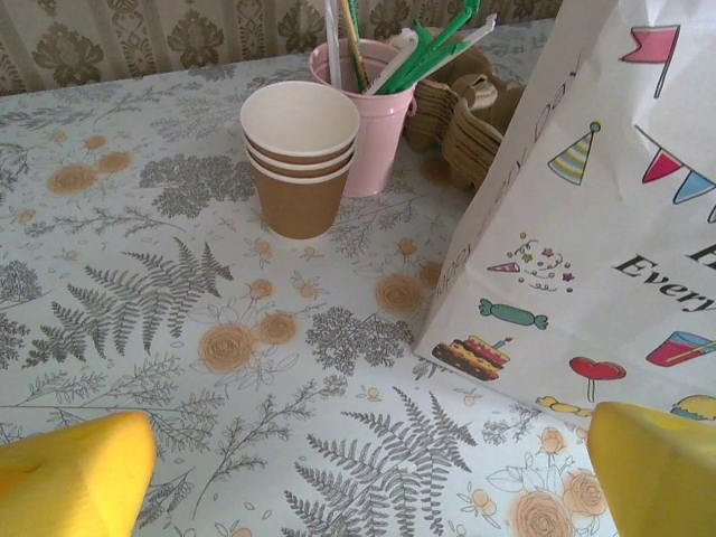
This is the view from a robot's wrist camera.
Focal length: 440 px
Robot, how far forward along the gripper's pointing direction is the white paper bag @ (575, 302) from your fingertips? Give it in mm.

Roughly 129 mm.

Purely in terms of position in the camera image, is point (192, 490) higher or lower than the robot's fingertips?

Point (192, 490) is lower in the camera image.

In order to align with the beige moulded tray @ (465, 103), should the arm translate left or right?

right

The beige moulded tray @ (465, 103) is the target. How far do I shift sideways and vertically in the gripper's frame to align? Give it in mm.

Shift 93 mm right and 34 mm up.

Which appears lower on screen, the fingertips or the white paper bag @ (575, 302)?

The fingertips are lower in the photo.

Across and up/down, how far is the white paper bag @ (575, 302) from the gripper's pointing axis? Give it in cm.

Go 11.0 cm right and 4.4 cm down.

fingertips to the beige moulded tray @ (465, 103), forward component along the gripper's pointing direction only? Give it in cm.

Close to 36.1 cm.

